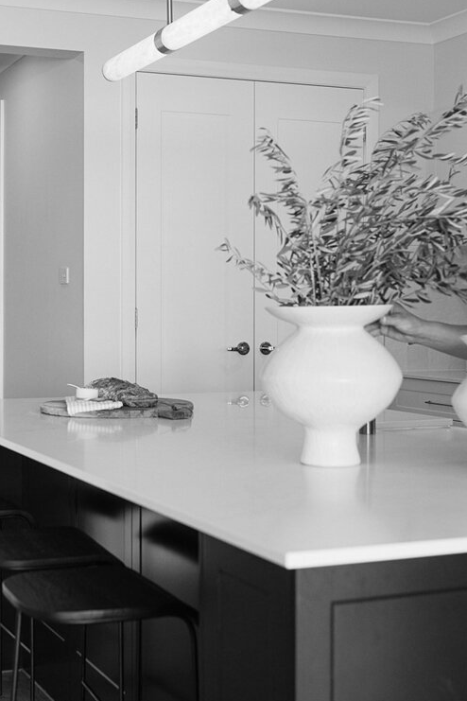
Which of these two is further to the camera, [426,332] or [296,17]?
[296,17]

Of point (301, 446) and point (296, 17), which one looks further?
point (296, 17)

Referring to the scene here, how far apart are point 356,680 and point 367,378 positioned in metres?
0.68

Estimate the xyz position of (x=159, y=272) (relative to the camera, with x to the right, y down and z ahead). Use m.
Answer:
(-0.36, -0.38, 5.57)

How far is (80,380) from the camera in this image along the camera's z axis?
5476 millimetres

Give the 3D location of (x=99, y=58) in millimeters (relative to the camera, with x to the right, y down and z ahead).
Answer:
(-639, -1396, 5346)

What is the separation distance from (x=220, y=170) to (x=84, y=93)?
81 cm

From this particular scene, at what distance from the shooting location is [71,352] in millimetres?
5613

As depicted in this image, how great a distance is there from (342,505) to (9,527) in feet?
6.73

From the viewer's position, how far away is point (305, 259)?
232 centimetres

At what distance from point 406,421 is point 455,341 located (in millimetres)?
994

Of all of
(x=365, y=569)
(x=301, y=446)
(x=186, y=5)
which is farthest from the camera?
(x=186, y=5)

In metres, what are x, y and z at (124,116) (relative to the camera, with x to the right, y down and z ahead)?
(-0.53, -1.14, 5.46)

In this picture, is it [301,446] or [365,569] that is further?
[301,446]

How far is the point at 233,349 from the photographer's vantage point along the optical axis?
5.77 metres

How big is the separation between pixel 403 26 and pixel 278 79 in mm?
763

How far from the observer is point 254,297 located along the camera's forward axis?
5.82 metres

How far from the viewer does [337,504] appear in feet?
6.45

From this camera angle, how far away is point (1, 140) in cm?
688

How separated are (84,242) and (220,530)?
3.78m

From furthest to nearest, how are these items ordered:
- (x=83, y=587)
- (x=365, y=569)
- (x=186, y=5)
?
(x=186, y=5)
(x=83, y=587)
(x=365, y=569)

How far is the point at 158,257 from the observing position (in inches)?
219

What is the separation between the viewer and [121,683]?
8.33 ft
